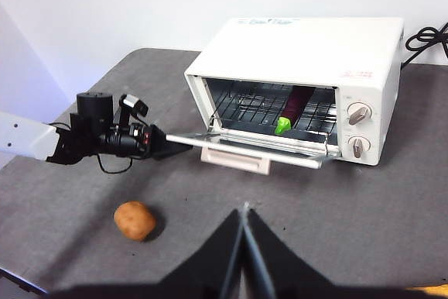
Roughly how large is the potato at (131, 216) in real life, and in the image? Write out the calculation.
True span ≈ 7.7 cm
Edges: (120, 205), (148, 233)
Span in the image = √((148 − 120)² + (233 − 205)²) = 40 px
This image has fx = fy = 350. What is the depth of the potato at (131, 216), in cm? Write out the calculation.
Distance from the camera = focal length × true span / span in the image = 350 × 7.7 / 40 = 67.4 cm
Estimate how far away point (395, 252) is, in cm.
54.5
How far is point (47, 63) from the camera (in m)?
1.551
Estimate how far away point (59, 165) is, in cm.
86.3
